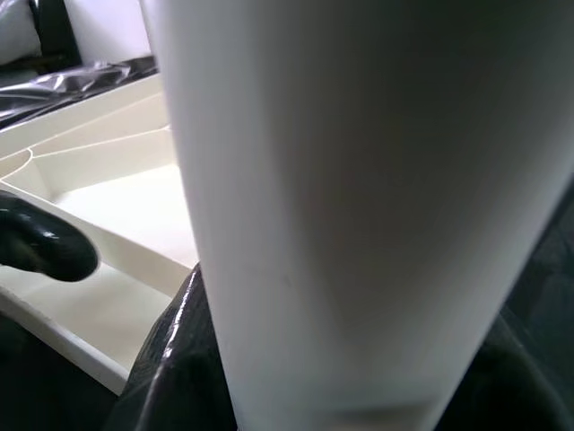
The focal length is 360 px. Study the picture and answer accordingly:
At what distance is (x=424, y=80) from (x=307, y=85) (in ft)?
0.045

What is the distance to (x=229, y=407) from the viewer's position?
0.203ft

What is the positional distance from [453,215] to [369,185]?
0.045ft

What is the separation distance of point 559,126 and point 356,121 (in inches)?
1.10

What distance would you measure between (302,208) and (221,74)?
0.021m

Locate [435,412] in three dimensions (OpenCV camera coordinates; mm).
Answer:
(25, 35, 62)

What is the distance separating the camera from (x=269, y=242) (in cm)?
5.6

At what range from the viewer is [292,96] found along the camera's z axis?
0.045 meters

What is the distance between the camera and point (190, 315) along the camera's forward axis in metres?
0.063

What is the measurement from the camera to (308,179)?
1.95 inches

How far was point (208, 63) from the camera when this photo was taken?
0.157ft

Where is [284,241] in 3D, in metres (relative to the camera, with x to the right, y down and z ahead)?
(0.000, 0.005, 0.055)

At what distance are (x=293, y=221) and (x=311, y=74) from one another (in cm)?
2.0

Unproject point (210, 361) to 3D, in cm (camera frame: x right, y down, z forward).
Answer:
(-1.2, 2.5, 5.9)

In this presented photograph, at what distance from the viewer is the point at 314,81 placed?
4.4cm

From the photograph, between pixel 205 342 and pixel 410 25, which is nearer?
pixel 410 25

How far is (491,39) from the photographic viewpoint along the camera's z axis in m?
0.040

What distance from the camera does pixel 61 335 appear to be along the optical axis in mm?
151
